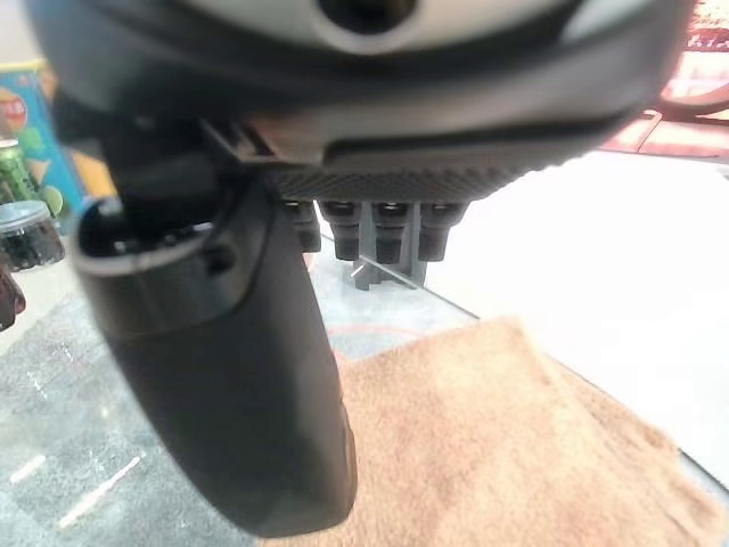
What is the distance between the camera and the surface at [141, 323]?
About 2.1 inches
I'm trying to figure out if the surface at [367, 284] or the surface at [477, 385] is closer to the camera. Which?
The surface at [477, 385]
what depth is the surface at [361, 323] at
About 12.5 inches
